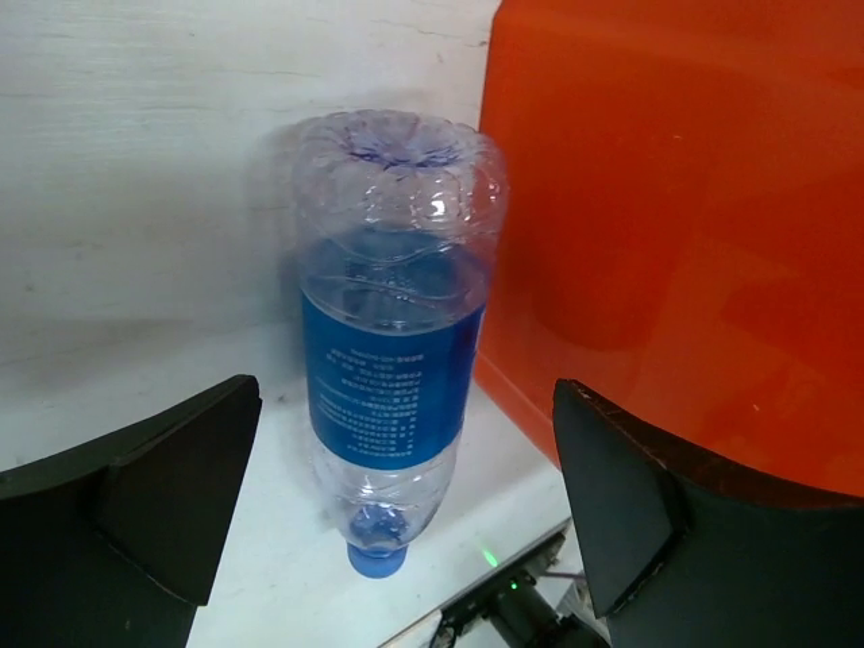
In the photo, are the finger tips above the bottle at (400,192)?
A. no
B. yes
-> A
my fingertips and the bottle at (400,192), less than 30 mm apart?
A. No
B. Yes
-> A
